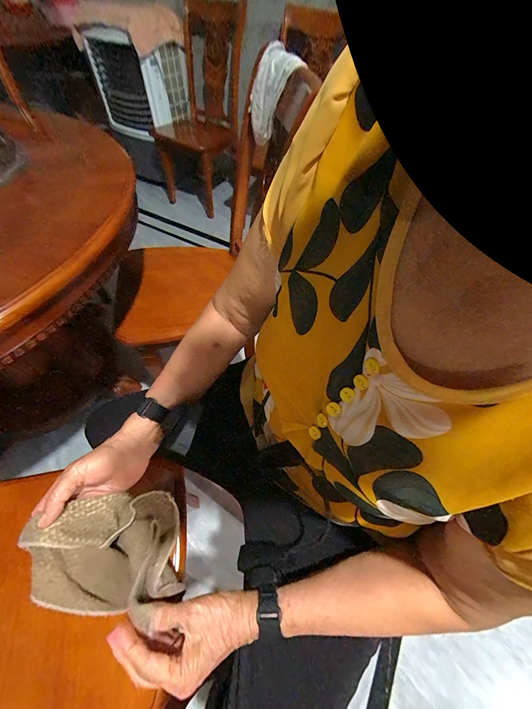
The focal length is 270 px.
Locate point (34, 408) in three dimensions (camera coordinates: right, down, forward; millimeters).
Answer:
(-773, 181, 913)

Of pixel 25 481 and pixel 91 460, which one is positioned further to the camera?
pixel 25 481

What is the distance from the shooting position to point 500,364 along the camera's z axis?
0.152 meters

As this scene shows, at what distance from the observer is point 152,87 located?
66.30 inches

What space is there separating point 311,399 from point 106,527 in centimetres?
31.3

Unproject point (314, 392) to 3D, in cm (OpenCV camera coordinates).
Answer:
(4.5, 3.6, 25.4)

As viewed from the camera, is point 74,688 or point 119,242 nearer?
point 74,688

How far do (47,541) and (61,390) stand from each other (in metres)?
0.812

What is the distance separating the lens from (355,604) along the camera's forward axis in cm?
29.6

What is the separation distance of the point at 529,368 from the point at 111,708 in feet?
2.116

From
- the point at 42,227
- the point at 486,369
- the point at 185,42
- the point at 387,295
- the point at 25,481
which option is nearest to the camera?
the point at 486,369

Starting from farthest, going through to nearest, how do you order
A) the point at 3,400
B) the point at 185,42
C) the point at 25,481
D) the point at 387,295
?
the point at 185,42 → the point at 3,400 → the point at 25,481 → the point at 387,295

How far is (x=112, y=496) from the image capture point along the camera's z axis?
0.342 meters

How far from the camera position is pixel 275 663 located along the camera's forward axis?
0.340 meters

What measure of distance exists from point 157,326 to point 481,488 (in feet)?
2.610

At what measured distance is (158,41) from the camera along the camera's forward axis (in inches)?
62.29

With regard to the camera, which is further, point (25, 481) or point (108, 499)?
point (25, 481)

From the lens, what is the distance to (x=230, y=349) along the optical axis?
41.8 centimetres

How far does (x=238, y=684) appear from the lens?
0.346 m

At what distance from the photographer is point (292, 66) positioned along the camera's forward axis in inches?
23.04

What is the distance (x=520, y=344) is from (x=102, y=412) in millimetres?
1202

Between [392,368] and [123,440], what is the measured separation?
324 millimetres

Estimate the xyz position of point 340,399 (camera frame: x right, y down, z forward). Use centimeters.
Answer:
(6.4, 3.8, 23.4)
